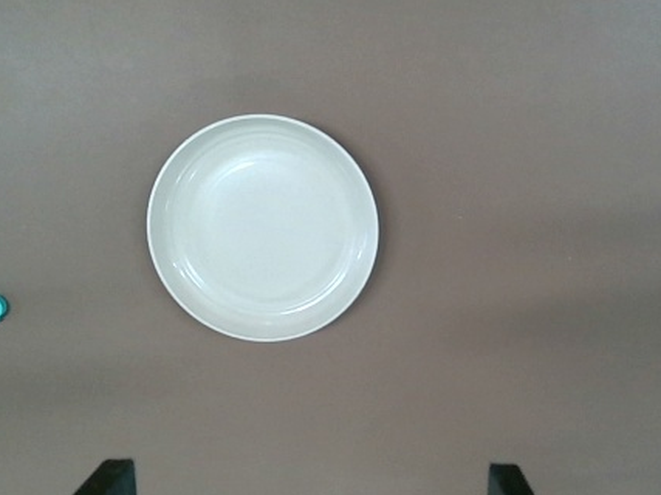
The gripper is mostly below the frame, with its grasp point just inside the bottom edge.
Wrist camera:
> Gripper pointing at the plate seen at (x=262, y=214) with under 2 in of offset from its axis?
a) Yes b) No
b) No
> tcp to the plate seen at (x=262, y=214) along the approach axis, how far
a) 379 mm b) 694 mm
a) 379 mm
